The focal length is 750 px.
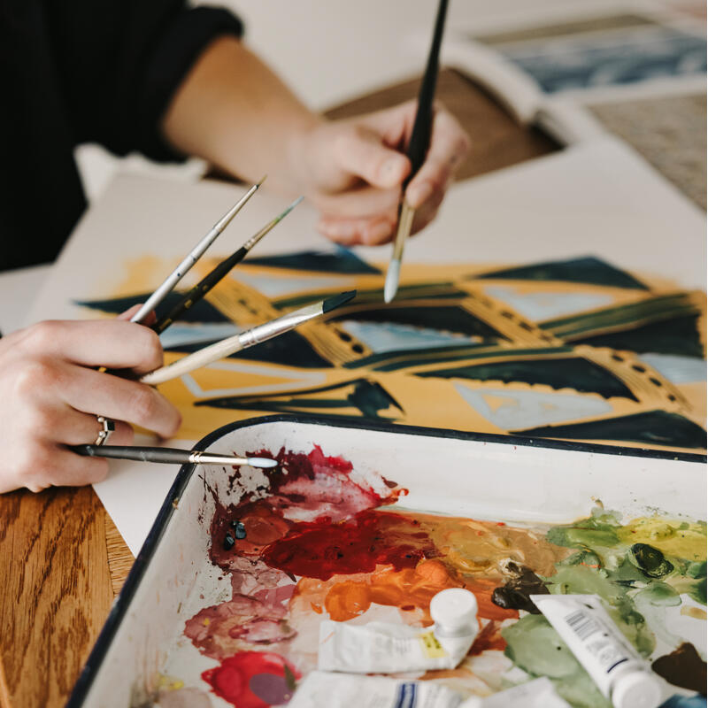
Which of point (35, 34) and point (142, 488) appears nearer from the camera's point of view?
point (142, 488)

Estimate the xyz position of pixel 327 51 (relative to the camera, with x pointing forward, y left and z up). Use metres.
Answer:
(2.58, 0.09, 1.04)

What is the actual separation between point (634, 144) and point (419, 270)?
0.42 m

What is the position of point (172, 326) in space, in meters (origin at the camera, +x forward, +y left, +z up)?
(0.66, 0.16, 0.02)

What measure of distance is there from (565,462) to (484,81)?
856 millimetres

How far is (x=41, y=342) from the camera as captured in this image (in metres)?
0.48

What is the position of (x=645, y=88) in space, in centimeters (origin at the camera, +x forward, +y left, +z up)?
(110, -43, 39)

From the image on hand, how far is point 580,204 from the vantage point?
869 millimetres

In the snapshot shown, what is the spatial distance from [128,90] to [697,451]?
84cm

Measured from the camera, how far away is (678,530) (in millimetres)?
446

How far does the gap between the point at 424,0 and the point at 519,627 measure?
2.72 meters

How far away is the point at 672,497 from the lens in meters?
0.45

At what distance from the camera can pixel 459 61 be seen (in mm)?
1211

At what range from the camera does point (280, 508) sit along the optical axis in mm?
471

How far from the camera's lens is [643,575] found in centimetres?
43

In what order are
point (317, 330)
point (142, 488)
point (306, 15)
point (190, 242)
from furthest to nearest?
point (306, 15), point (190, 242), point (317, 330), point (142, 488)

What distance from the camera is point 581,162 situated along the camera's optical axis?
0.95m

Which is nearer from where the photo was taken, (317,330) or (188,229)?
(317,330)

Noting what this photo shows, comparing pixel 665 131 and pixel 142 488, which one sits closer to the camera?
pixel 142 488

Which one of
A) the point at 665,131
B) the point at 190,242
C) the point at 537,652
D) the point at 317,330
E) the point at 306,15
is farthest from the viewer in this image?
the point at 306,15

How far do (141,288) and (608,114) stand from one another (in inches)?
27.3

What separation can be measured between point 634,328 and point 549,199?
0.26 metres

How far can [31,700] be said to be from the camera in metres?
0.37
